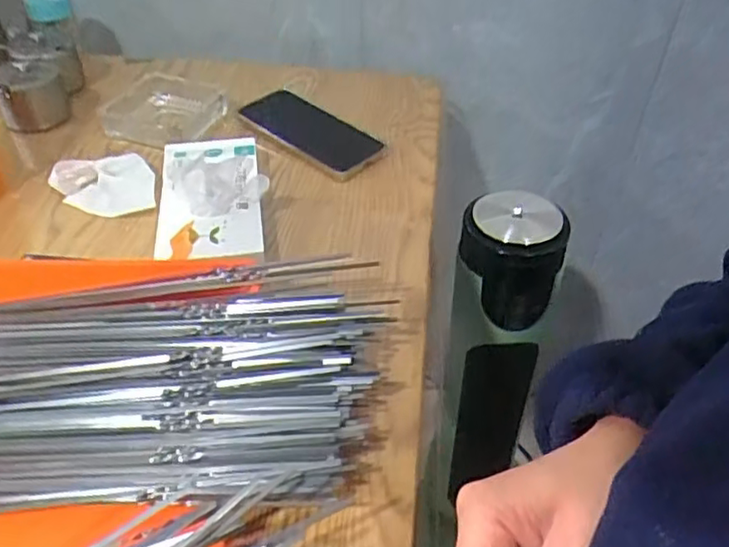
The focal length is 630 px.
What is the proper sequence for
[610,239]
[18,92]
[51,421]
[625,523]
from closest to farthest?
[625,523] < [51,421] < [18,92] < [610,239]

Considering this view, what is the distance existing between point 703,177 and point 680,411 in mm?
835

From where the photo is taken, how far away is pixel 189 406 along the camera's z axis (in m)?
0.405

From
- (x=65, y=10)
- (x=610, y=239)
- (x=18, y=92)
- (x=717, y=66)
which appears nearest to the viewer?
(x=18, y=92)

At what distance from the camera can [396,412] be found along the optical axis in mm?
444

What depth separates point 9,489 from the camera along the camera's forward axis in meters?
0.368

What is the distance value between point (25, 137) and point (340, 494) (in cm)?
51.8

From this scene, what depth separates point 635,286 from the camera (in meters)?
1.054

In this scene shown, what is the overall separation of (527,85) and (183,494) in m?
0.727

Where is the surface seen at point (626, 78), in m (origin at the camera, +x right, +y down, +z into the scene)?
(0.379, -0.282, 0.900)

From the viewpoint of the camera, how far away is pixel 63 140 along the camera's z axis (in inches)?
25.34

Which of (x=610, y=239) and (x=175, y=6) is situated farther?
(x=610, y=239)

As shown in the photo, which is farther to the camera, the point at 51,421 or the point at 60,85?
the point at 60,85

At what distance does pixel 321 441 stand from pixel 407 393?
9.4 centimetres

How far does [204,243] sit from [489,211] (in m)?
0.362

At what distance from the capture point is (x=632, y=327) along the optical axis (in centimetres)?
105.5

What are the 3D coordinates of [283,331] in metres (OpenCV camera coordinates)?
(-0.057, 0.041, 0.442)

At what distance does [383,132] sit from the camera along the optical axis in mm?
811

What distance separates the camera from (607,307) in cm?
106.1

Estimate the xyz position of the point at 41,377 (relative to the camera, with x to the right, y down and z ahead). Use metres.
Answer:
(-0.216, 0.070, 0.421)

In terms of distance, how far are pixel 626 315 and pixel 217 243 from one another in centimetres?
78.5

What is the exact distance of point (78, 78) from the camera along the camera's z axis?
700 millimetres

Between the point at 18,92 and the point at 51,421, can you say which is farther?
the point at 18,92
